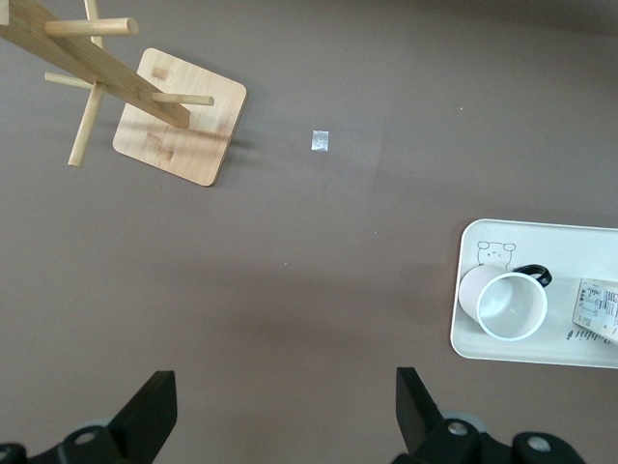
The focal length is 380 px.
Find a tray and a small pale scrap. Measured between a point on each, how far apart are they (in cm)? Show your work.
Tray: at (575, 251), depth ≈ 57.4 cm
Small pale scrap: at (321, 135), depth ≈ 55.9 cm
Difference in the image plane ≈ 43.2 cm
Depth difference = 57.4 - 55.9 = 1.5 cm
Straight-line distance = √(difference in the image plane² + depth difference²) = √(43.2² + 1.5²) = 43.2 cm
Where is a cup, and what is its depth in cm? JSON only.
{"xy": [505, 300], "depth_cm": 58.4}
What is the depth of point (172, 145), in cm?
55.3
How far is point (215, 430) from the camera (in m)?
0.603
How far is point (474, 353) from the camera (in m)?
0.588
